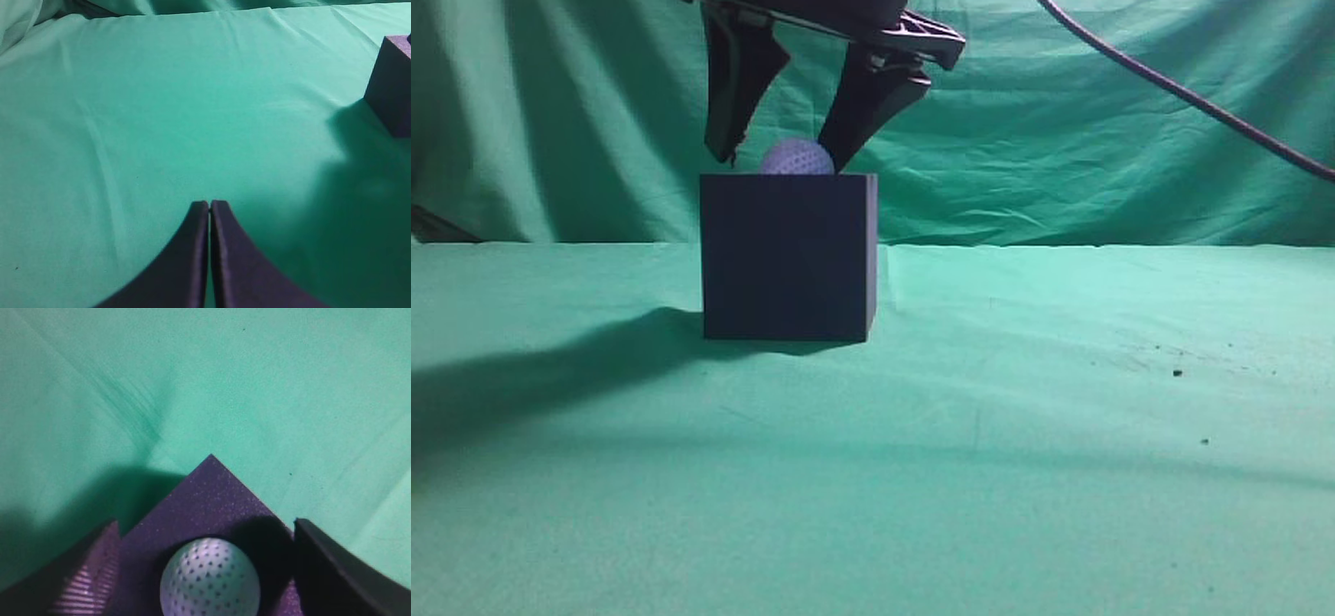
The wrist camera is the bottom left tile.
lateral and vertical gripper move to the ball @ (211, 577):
right 2 millimetres / down 20 millimetres
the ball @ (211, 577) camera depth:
119 millimetres
